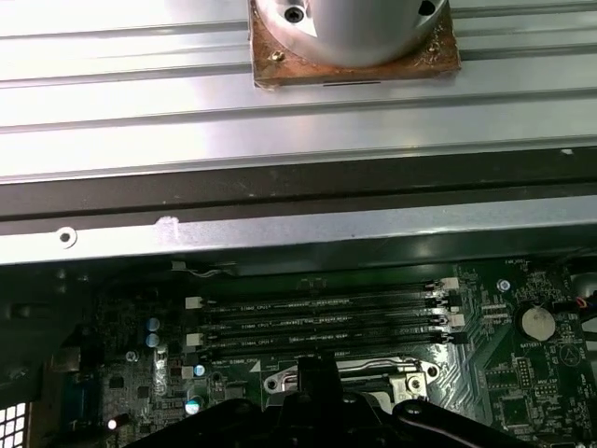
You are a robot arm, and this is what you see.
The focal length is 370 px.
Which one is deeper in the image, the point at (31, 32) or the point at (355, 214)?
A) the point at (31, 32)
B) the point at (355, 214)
A
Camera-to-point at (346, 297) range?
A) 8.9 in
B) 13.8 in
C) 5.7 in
A
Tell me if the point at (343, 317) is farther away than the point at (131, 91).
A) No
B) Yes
A
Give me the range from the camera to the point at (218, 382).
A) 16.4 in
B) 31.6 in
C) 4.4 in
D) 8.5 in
D
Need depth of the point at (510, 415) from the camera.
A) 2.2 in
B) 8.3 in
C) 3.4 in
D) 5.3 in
B
